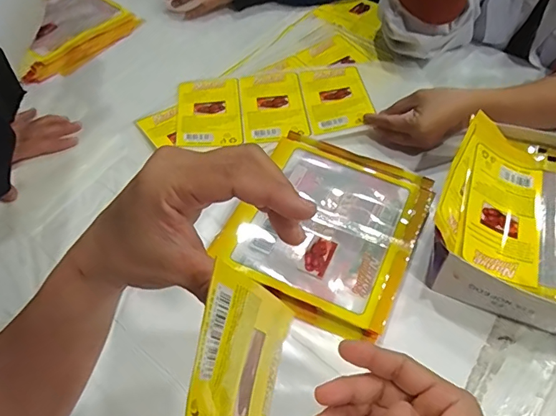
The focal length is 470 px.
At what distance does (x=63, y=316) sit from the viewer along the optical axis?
250 millimetres

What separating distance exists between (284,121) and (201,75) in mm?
159

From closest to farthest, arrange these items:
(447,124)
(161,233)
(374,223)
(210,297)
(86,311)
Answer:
(210,297), (161,233), (86,311), (374,223), (447,124)

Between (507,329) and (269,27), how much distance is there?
21.97 inches

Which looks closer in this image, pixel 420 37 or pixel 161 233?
pixel 161 233

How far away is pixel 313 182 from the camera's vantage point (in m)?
0.503

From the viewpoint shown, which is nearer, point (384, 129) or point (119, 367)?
point (119, 367)

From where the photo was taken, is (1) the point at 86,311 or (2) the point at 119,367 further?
(2) the point at 119,367

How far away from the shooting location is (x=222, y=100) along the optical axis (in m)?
0.636

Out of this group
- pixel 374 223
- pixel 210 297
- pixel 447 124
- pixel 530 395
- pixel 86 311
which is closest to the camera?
pixel 210 297

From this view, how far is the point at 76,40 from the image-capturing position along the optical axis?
71.7 cm

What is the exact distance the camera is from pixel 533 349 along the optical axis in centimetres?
41.5

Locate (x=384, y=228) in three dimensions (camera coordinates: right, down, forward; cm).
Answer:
(10.7, 2.1, 46.9)

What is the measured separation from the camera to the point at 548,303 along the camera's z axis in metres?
0.390

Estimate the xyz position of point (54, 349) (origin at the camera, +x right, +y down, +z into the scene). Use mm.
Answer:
(-126, 80, 264)

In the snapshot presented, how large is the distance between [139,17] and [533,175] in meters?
0.654

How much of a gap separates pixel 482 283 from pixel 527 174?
6.15 inches

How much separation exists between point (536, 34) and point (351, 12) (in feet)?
0.904

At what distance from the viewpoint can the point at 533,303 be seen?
396 millimetres

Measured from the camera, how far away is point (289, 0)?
78.6 centimetres

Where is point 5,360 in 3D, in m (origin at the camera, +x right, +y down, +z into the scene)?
(-0.154, 0.086, 0.265)

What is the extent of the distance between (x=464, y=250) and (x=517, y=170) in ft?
0.430

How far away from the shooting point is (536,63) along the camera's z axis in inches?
26.37
